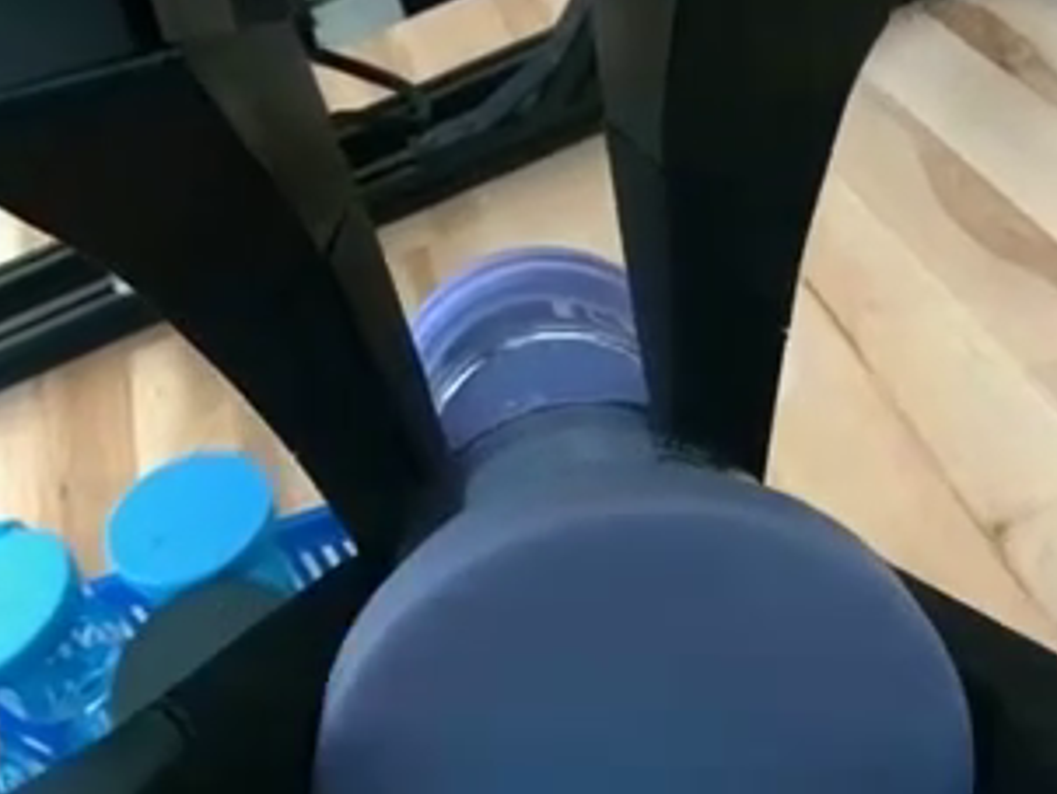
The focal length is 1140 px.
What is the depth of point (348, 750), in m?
0.07
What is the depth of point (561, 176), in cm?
51.0
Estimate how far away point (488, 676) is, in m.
0.07
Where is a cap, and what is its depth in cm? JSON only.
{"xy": [642, 722], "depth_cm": 7.1}
